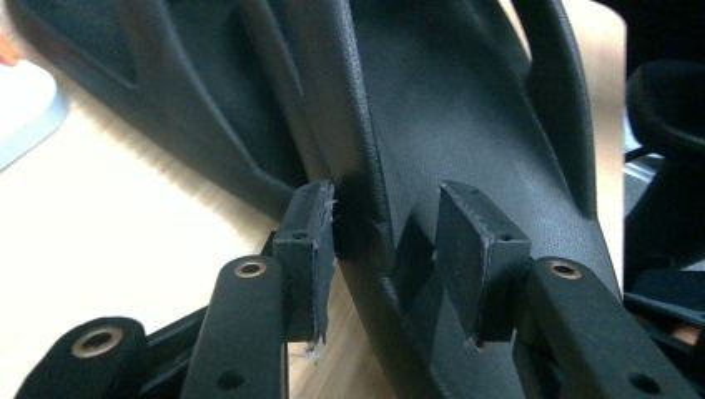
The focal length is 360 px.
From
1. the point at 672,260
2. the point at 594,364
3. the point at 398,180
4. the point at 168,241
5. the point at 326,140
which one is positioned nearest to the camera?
the point at 594,364

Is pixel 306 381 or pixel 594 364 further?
pixel 306 381

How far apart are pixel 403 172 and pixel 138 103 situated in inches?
4.45

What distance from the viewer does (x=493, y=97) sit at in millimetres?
165

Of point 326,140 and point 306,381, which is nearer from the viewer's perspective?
point 326,140

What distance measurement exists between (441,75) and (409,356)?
0.12 meters

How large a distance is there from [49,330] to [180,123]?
0.280ft

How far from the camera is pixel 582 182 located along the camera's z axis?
155 mm

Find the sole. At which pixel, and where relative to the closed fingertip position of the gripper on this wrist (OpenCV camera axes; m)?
(374,206), offset (-0.004, -0.006, -0.023)

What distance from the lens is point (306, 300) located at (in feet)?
0.24

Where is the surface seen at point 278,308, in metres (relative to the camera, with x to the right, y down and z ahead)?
(-0.012, 0.018, 0.059)

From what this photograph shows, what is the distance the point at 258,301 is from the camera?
60 millimetres

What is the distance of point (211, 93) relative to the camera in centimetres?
13.0

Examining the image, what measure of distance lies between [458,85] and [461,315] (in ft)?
0.37

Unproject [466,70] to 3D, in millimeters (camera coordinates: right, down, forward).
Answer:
(52, -60, 166)

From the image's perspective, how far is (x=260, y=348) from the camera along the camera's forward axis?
0.168 ft

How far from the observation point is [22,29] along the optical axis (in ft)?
0.57

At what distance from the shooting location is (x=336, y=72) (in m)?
0.08
